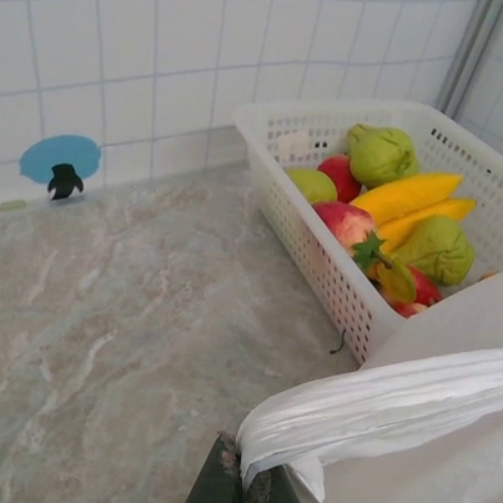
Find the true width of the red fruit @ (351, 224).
Approximately 0.030 m.

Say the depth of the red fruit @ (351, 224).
I'd estimate 0.383 m.

